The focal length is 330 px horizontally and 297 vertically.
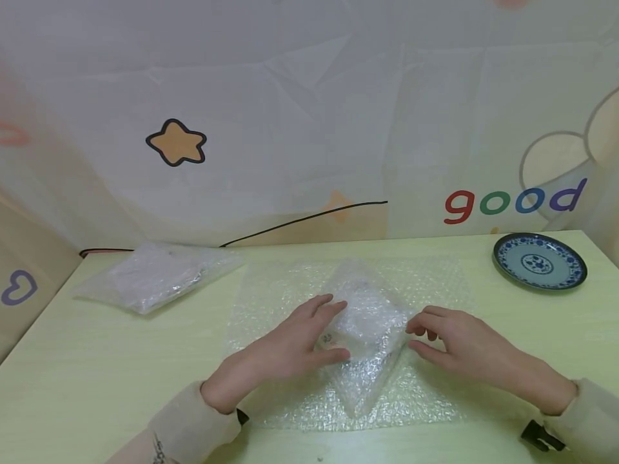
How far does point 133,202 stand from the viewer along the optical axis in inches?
23.88

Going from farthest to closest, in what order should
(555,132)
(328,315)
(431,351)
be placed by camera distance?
(555,132) > (328,315) > (431,351)

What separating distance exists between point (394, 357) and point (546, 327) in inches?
9.25

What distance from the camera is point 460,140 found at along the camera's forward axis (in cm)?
52.5

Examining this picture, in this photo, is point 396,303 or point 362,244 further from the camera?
point 362,244

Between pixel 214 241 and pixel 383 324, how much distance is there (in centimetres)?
37.9

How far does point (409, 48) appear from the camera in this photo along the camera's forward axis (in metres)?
0.438

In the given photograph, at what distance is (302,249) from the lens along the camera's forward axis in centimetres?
65.9

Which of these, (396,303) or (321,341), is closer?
(321,341)

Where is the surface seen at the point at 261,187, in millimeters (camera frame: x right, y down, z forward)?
(-82, -86, 584)

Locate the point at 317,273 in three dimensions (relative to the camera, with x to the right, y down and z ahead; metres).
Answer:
(0.016, 0.084, 0.599)

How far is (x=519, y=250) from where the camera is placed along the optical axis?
1.925 feet

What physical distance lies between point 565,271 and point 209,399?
58.7cm

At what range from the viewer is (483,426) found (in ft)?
1.237

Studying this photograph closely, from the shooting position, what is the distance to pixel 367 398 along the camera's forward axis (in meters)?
0.418

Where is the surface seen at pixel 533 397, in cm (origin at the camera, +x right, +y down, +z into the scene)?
(22.8, 18.8, 31.5)

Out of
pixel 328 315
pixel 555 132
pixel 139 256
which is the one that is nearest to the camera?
pixel 328 315

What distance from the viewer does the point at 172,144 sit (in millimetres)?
541

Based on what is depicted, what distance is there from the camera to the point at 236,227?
2.111ft

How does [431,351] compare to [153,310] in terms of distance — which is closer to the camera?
[431,351]

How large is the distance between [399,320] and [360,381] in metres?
0.106

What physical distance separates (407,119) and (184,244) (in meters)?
0.493

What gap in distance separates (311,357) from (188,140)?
401 millimetres
